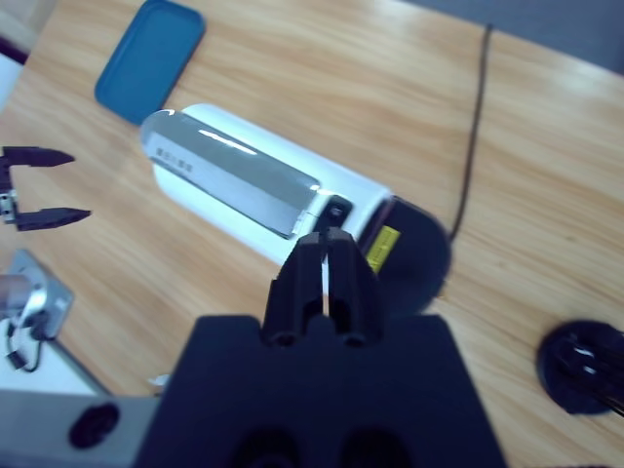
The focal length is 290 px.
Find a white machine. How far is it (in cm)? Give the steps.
Pixel: (252, 182)
Opposite edges: (232, 235), (279, 136)
Size in the image = √((279 − 232)² + (235 − 136)²) = 110 px
Real size ≈ 9.3 cm
Depth = focal length × real size / size in the image = 290 × 9.3 / 110 = 24.5 cm
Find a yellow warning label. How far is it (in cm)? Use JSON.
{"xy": [386, 238], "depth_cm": 25.0}
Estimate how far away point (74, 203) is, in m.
0.57
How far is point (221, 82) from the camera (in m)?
0.52
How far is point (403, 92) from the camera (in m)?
0.43
